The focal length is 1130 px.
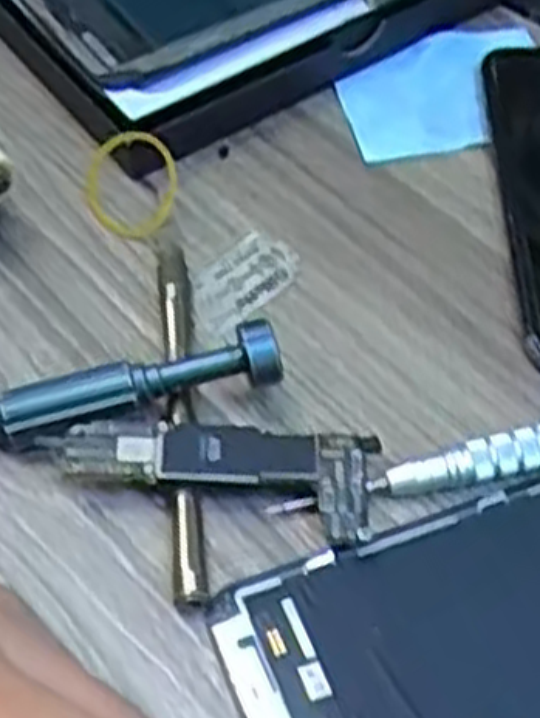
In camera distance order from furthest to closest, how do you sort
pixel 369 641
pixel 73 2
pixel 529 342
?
pixel 73 2 > pixel 529 342 > pixel 369 641

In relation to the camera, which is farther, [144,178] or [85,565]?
[144,178]

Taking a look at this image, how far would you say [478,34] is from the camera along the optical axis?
1.287 feet

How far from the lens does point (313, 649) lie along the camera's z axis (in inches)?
10.21

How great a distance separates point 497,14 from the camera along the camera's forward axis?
405 millimetres

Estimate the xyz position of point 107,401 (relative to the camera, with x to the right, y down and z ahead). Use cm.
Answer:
(-4.1, 1.1, 28.5)

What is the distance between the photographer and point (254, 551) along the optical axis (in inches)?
10.95

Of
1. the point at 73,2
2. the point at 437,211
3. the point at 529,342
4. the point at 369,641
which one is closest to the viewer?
the point at 369,641

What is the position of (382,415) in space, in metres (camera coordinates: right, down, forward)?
(0.030, 0.015, 0.304)

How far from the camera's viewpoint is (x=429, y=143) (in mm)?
361

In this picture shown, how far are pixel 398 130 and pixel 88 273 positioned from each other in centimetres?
11.0

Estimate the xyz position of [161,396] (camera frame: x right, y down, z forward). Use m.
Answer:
(-0.028, 0.010, 0.291)

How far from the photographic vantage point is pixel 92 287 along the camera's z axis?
32.8 centimetres

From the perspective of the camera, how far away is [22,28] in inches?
14.96

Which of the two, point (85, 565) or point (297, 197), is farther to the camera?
point (297, 197)

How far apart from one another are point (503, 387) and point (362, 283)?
53mm

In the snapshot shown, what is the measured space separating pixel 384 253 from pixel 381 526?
93mm

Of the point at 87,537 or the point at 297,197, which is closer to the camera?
the point at 87,537

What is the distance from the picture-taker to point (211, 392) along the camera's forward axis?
301 mm

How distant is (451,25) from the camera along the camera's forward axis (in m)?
0.393

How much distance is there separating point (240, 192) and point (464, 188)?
0.226 feet

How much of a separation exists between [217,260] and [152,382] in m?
0.058

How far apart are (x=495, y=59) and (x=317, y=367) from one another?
5.44 inches
